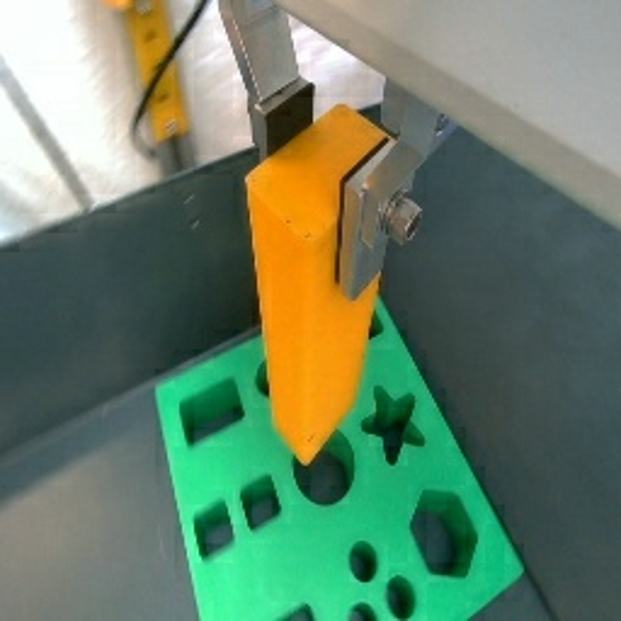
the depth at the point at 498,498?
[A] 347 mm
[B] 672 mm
A
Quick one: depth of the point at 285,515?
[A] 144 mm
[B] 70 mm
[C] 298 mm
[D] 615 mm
C
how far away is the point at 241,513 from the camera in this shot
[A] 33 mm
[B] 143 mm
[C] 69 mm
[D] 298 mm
D
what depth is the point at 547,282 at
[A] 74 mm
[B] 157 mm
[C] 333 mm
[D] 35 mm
C
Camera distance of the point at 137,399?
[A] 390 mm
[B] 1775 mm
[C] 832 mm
A
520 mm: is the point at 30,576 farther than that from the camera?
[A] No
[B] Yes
A
